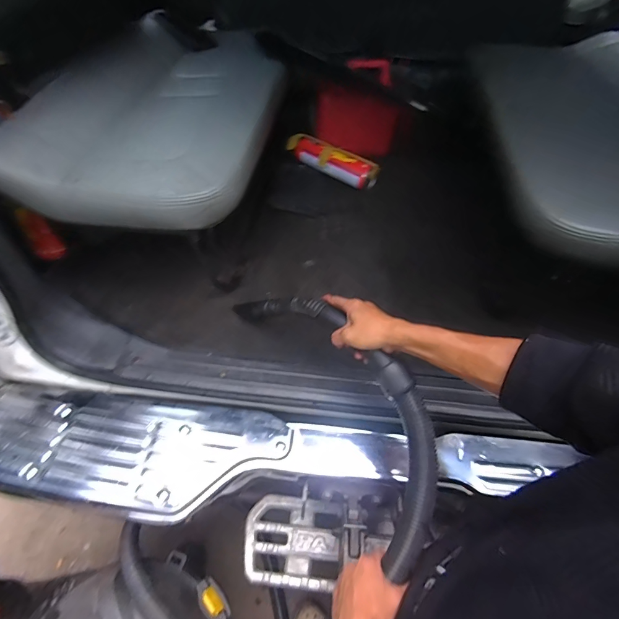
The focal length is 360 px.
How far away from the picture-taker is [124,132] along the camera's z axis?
66.9 cm

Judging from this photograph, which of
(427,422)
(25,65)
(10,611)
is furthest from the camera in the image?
(10,611)

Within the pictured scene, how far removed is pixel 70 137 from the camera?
63.8cm

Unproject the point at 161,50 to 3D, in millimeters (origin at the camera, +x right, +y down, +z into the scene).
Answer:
(-360, -628, 884)

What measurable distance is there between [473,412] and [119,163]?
0.731 meters

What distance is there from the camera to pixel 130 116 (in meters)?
0.712

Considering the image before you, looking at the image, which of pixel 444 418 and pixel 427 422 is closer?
pixel 427 422

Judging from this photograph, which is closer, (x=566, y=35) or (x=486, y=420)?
(x=486, y=420)

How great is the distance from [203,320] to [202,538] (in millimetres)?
811

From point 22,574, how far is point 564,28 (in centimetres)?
239.1

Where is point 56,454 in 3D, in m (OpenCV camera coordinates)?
(-0.437, 0.251, 0.630)

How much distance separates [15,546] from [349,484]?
1.318 m

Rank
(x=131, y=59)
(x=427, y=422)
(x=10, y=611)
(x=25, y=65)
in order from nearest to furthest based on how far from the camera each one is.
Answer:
(x=427, y=422), (x=25, y=65), (x=131, y=59), (x=10, y=611)

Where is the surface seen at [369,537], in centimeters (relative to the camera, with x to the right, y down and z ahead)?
(12.0, 45.3, 72.4)

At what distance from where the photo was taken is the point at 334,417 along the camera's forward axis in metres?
0.648

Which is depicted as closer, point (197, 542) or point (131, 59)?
point (131, 59)

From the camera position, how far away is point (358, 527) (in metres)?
0.575

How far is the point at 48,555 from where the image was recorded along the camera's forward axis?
1.185 meters

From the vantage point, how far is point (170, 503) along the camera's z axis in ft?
1.900

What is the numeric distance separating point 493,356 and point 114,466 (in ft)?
2.017

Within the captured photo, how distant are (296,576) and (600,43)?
4.782ft

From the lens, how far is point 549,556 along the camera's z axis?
0.239 meters

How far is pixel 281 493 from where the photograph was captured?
807 millimetres
